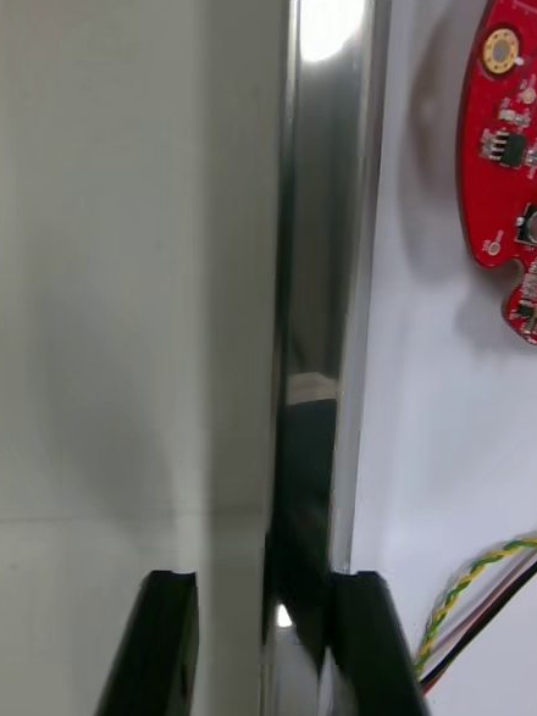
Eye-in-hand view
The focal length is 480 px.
In camera coordinates, pixel (105, 125) has a depth of 84 mm.
Measured from the camera, pixel (3, 715) is 127 mm away.
The segment joining pixel (205, 238) and pixel (105, 125) has a length of 26 mm.
The distance between the lens and pixel (205, 238) is 92 mm.
Pixel (298, 317) lies at a distance from pixel (3, 715) of about 136 mm.
